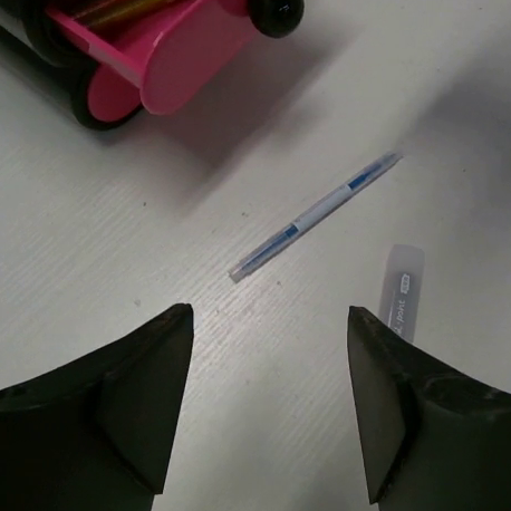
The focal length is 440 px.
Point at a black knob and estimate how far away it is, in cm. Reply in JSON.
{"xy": [276, 13], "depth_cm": 23.0}
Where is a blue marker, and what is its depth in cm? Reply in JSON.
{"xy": [278, 242], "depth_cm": 28.6}
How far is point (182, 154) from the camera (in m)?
0.31
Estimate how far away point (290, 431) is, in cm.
25.6
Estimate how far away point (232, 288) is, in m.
0.28
